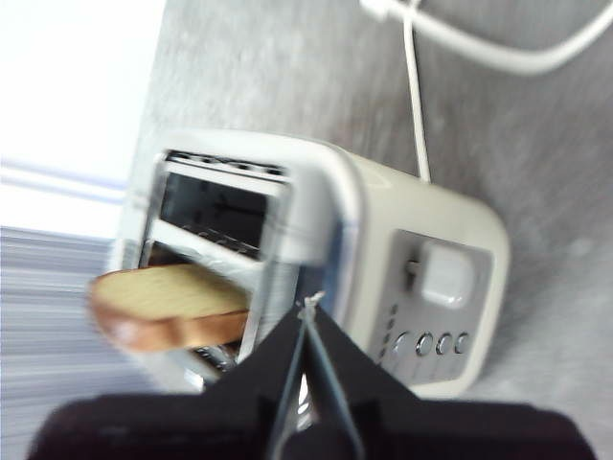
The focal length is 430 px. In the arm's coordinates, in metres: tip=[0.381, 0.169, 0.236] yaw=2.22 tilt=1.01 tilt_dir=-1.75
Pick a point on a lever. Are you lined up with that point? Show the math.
Lever: pixel (447, 273)
Where the gripper would land, going straight down: (566, 342)
Error right in the image ≈ -0.001 m
Error up in the image ≈ 0.025 m
Image right, in the arm's axes = (cos(yaw), sin(yaw)) = (cos(2.22), sin(2.22)) = (-0.605, 0.797)
Image up, in the arm's axes = (-sin(yaw), cos(yaw)) = (-0.797, -0.605)
Move = error right × image right + error up × image up = -0.001 × (-0.605, 0.797) + 0.025 × (-0.797, -0.605) = (-0.019, -0.016) m
Goal = tip + move = (0.381, 0.169) + (-0.019, -0.016) = (0.362, 0.153) m
Distance to move = √((-0.019)² + (-0.016)²) = 0.025 m
Lined up (within 0.02 m)? 0.025 ≥ 0.02, so no
